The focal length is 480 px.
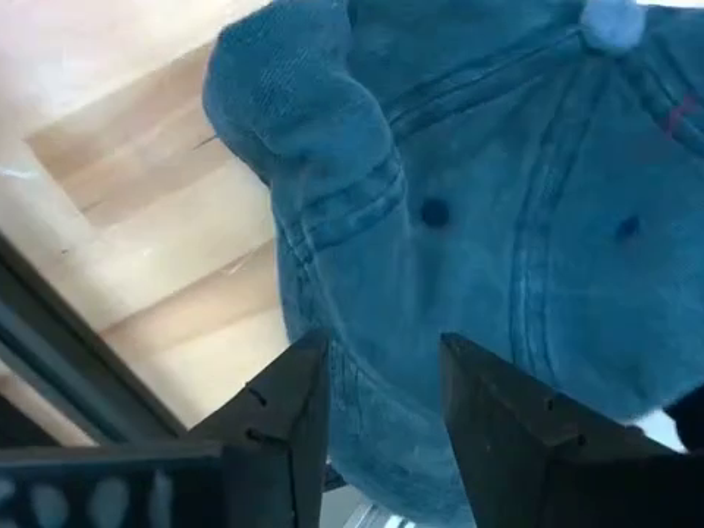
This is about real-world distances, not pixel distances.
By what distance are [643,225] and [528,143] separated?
4.7 cm

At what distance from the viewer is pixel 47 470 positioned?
3.5cm

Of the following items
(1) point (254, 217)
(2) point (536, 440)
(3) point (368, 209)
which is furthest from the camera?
(1) point (254, 217)

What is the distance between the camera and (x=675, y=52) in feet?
0.460

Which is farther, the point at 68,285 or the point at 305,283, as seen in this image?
the point at 68,285

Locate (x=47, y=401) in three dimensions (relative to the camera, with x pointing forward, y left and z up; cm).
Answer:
(20.9, 13.7, -6.2)

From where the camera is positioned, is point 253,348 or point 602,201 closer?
point 602,201

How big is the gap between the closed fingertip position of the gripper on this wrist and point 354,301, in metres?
0.040

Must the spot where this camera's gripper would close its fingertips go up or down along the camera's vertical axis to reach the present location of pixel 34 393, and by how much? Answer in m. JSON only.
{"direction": "down", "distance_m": 0.039}

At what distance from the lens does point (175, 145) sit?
165 millimetres

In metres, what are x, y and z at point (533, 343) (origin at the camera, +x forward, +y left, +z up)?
(0.165, -0.063, -0.028)

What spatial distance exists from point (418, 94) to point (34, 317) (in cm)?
17.0

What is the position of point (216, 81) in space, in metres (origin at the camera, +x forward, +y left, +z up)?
(0.128, 0.037, 0.049)

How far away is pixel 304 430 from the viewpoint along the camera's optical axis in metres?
0.070

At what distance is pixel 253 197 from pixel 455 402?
0.114 m

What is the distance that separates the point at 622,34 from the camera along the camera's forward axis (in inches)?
5.49

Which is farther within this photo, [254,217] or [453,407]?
[254,217]

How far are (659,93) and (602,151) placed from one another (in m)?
0.022

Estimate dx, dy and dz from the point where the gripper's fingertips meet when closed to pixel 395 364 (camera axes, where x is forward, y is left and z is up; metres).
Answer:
(0.049, -0.005, -0.013)

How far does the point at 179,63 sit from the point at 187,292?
9.1 centimetres

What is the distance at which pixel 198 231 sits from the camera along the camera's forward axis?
18.4 centimetres

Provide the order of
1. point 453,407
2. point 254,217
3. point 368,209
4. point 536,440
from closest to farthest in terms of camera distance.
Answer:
point 536,440, point 453,407, point 368,209, point 254,217

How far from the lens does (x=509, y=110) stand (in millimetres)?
151

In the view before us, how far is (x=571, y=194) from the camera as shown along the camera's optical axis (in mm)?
159

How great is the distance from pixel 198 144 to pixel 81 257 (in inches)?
2.78

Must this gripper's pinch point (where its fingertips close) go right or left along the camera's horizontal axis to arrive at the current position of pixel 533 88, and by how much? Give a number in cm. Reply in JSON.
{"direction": "right", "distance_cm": 4.7}

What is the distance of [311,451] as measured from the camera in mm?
76
